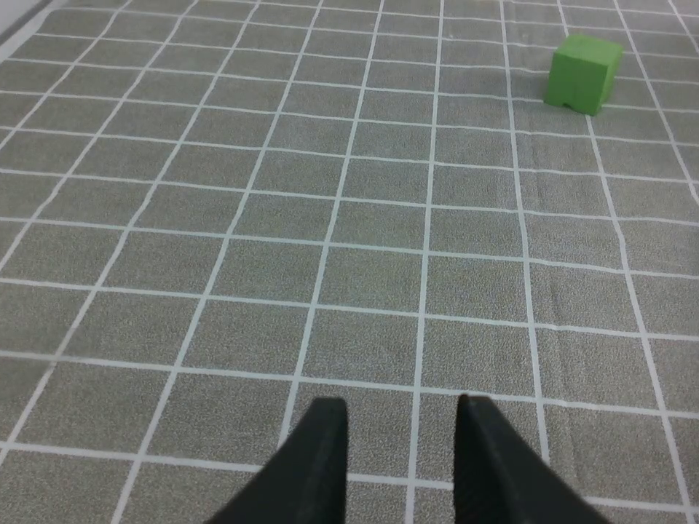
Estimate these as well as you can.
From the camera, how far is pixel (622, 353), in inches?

10.7 inches.

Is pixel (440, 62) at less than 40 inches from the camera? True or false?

True.

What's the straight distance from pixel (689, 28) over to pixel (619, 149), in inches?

7.8 inches.

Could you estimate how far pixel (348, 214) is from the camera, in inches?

13.4 inches.

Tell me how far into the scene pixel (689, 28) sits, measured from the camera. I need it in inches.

19.9 inches.

